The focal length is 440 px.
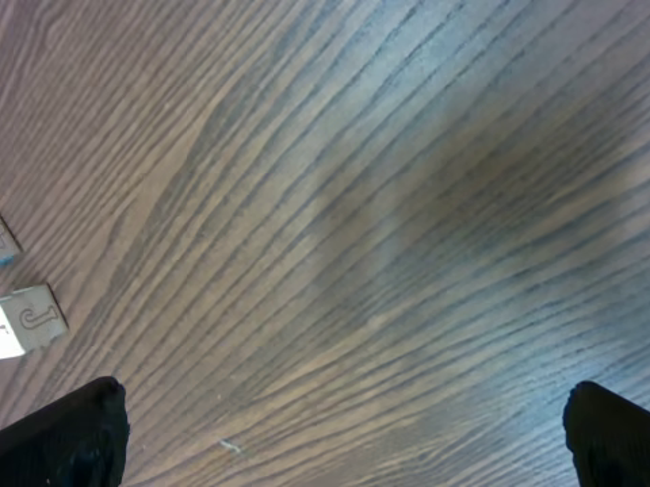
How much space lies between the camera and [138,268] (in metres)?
0.241

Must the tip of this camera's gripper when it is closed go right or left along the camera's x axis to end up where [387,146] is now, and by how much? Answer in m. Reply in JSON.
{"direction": "right", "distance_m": 0.019}

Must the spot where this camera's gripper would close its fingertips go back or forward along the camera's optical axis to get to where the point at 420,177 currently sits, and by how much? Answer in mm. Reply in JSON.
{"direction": "forward", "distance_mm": 83}

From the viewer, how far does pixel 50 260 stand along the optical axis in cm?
26.0

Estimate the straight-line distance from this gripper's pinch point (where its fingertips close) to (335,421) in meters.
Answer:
0.148

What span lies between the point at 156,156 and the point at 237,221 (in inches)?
1.98

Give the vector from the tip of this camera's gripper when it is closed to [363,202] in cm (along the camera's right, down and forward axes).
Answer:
(1.0, -5.2, 9.4)

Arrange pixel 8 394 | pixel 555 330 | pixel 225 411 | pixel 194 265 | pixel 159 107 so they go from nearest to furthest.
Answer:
1. pixel 555 330
2. pixel 159 107
3. pixel 194 265
4. pixel 225 411
5. pixel 8 394

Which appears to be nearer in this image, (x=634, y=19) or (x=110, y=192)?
(x=634, y=19)

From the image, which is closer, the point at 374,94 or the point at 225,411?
the point at 374,94

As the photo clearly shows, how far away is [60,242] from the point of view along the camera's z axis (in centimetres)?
25.4

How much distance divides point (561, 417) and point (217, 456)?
19.3cm

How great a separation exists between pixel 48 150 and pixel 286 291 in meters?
0.145

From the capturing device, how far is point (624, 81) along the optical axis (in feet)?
0.474

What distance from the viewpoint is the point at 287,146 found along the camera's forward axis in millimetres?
192

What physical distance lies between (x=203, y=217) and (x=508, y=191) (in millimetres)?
140

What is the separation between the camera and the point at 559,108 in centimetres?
15.3

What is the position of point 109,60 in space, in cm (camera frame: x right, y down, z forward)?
(-9.9, -8.5, 20.8)

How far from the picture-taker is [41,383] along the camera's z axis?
0.298 m

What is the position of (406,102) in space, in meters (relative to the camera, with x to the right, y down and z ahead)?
(0.032, -0.056, 0.171)

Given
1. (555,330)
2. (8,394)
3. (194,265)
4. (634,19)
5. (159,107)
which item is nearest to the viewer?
(634,19)

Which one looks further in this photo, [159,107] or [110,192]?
[110,192]

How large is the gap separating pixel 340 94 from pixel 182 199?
9.4 centimetres

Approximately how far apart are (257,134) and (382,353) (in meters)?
0.116

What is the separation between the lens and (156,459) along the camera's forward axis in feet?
0.936

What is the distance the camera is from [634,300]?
16.5 centimetres

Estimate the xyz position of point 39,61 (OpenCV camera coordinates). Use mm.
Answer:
(-137, -88, 221)
